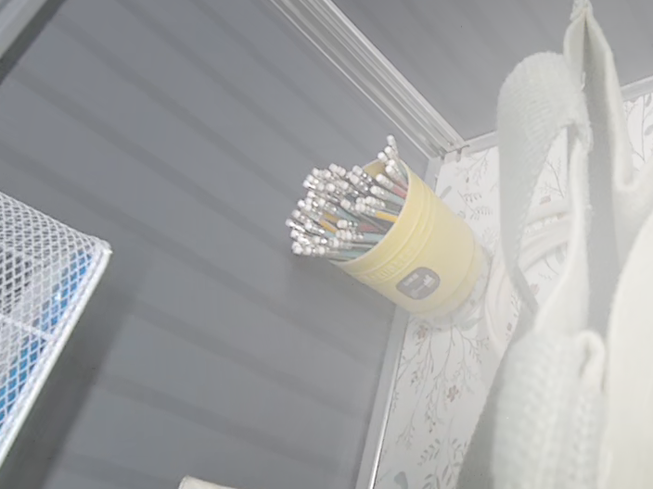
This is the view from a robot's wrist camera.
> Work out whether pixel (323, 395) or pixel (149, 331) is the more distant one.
Pixel (323, 395).
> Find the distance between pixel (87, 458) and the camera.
Approximately 551 mm.
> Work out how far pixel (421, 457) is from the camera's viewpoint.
Approximately 634 mm.
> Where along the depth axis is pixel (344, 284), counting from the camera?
Approximately 743 mm.
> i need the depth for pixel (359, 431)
Approximately 715 mm.
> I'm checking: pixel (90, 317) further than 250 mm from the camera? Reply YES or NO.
YES.
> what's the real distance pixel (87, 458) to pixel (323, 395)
Approximately 216 mm.
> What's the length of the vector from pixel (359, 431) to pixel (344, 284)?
Approximately 148 mm.
